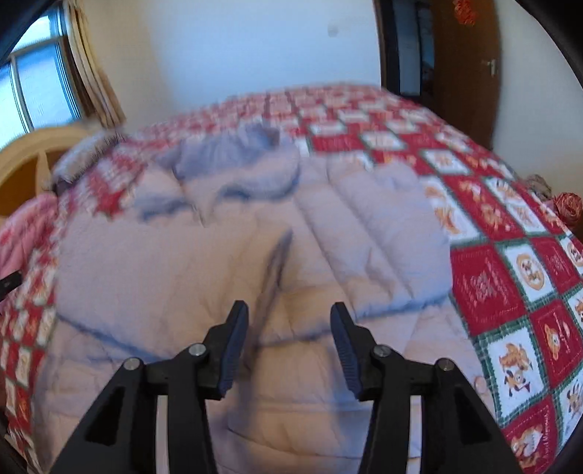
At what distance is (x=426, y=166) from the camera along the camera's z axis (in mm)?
316

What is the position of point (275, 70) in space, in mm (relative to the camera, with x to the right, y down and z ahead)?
(-127, -1457, 1576)

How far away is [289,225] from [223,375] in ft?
0.486

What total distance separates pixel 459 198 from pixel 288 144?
0.254 metres

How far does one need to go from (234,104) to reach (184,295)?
3.441ft

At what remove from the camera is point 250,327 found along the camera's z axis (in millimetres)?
139

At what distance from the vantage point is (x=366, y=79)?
5.484 ft

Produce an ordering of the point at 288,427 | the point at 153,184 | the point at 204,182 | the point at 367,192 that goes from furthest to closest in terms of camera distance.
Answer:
1. the point at 204,182
2. the point at 153,184
3. the point at 367,192
4. the point at 288,427

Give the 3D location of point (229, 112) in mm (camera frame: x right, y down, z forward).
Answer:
(-253, -524, 817)

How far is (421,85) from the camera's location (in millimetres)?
2786

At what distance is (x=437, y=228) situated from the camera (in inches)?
6.79

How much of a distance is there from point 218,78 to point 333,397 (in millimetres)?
2168

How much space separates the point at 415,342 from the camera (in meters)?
0.124

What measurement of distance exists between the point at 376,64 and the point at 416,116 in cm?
170.5

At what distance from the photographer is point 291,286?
0.172 meters

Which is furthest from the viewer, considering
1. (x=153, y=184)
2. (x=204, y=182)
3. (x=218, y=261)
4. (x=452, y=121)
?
(x=452, y=121)

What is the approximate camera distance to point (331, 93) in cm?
80.4

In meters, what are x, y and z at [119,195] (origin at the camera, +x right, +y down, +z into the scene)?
(-0.431, -0.111, 0.442)

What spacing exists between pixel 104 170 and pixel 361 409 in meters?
1.126

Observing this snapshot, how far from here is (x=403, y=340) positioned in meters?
0.127

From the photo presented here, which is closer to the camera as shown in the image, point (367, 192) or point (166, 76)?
point (367, 192)

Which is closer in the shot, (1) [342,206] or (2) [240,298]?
(2) [240,298]

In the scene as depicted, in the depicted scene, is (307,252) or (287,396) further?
(307,252)
